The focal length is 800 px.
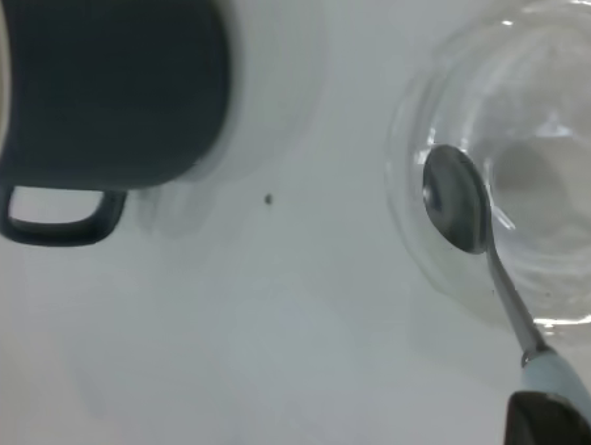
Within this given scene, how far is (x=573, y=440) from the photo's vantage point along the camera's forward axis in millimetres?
108

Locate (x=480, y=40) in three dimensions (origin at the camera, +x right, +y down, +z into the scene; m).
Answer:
(0.050, -0.049, 0.219)

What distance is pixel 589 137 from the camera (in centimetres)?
19.8

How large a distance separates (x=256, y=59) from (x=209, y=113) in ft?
0.090

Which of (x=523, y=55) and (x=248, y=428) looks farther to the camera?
(x=248, y=428)

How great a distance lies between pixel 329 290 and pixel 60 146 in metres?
0.105

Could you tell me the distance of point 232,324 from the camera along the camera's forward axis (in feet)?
1.051

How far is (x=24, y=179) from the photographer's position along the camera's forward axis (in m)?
0.282

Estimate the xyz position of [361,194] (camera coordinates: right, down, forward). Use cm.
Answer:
(2.1, -0.9, 25.9)

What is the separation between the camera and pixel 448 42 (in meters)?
0.228

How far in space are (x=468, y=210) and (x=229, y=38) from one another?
0.468 feet

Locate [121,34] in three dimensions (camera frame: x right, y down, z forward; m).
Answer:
(-0.060, -0.064, 0.273)

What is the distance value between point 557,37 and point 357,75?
7.1 centimetres

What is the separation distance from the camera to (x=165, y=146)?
0.978 ft

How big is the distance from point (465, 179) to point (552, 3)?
4.9cm

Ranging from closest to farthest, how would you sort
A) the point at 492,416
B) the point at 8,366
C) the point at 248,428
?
1. the point at 492,416
2. the point at 248,428
3. the point at 8,366

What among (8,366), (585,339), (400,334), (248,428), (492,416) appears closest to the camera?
(585,339)

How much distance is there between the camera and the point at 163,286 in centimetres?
36.0

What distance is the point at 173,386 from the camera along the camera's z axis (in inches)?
14.17

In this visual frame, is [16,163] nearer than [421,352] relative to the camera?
No

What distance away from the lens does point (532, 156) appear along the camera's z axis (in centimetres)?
20.9

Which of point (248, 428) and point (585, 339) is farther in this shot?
point (248, 428)

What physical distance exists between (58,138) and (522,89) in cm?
15.2
